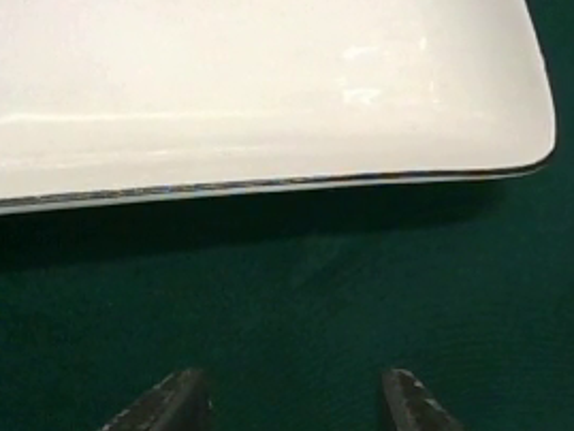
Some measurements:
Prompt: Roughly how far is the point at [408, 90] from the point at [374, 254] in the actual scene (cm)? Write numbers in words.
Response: Five centimetres.

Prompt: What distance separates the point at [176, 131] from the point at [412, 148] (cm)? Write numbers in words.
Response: Seven centimetres.

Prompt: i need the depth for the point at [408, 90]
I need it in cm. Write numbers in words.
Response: Twenty-seven centimetres.

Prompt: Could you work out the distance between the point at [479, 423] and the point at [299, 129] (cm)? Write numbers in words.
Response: Ten centimetres.

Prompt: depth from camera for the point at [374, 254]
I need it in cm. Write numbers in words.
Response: Twenty-six centimetres.

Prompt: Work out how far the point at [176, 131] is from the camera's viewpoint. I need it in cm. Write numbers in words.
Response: Twenty-three centimetres.

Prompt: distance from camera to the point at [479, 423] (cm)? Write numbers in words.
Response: Twenty-five centimetres.

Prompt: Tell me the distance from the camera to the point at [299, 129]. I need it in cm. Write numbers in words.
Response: Twenty-five centimetres.

